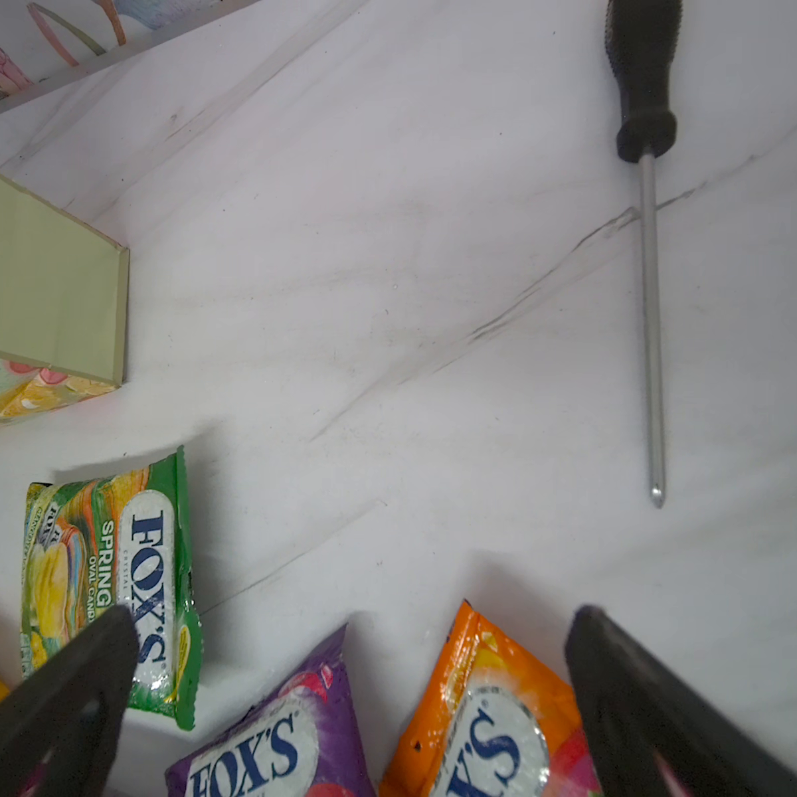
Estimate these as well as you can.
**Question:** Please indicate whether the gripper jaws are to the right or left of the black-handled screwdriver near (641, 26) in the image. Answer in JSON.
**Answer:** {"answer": "left"}

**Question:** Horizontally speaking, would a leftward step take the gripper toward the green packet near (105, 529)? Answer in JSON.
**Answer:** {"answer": true}

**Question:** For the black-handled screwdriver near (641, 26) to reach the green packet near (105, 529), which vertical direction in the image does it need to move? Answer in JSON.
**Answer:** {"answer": "down"}

